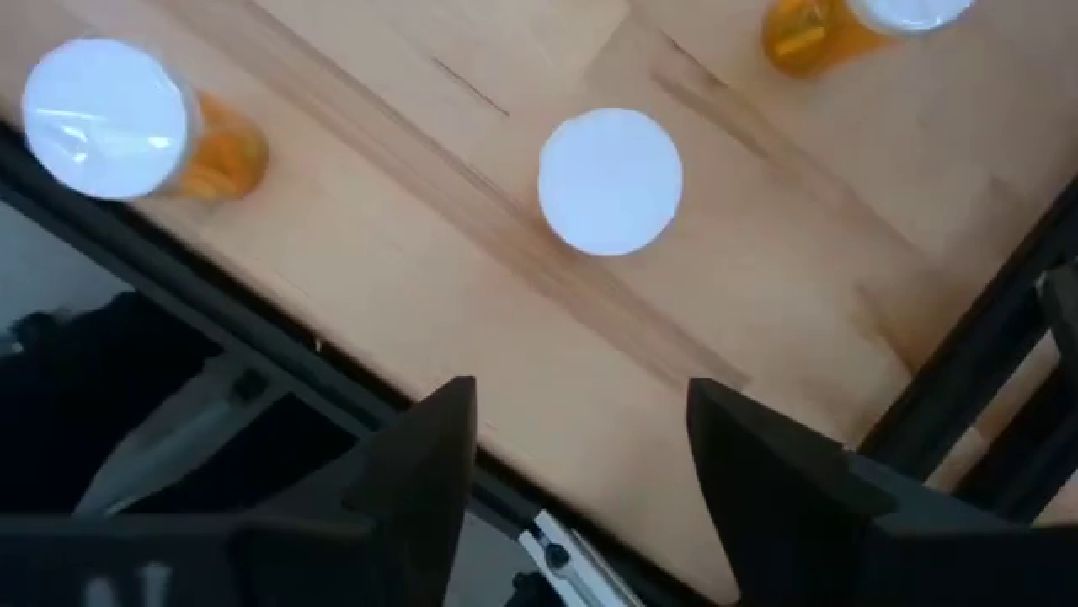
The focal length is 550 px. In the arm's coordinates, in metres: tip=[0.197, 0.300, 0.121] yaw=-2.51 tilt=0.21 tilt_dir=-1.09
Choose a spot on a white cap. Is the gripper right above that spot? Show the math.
White cap: at (110, 123)
Where the gripper would land: (552, 302)
Offset right in the image ≈ -0.130 m
Offset up in the image ≈ 0.063 m
Image right, in the arm's axes = (cos(yaw), sin(yaw)) = (cos(-2.51), sin(-2.51)) = (-0.807, -0.590)
Image up, in the arm's axes = (-sin(yaw), cos(yaw)) = (0.590, -0.807)
Move = offset right * image right + offset up * image up = -0.130 * (-0.807, -0.590) + 0.063 * (0.590, -0.807) = (0.142, 0.026) m
Goal = tip + move = (0.197, 0.300) + (0.142, 0.026) = (0.339, 0.326) m
Length of the move = sqrt(0.142^2 + 0.026^2) = 0.144 m
Lined up (within 0.02 m)? 0.144 >= 0.02, so no
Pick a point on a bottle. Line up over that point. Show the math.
Bottle: at (821, 32)
Where the gripper would land: (552, 302)
Offset right in the image ≈ 0.100 m
Offset up in the image ≈ 0.106 m
Image right, in the arm's axes = (cos(yaw), sin(yaw)) = (cos(-2.51), sin(-2.51)) = (-0.807, -0.590)
Image up, in the arm's axes = (-sin(yaw), cos(yaw)) = (0.590, -0.807)
Move = offset right * image right + offset up * image up = 0.100 * (-0.807, -0.590) + 0.106 * (0.590, -0.807) = (-0.018, -0.145) m
Goal = tip + move = (0.197, 0.300) + (-0.018, -0.145) = (0.179, 0.155) m
Length of the move = sqrt((-0.018)^2 + (-0.145)^2) = 0.146 m
Lined up before moving (within 0.02 m)? 0.146 >= 0.02, so no
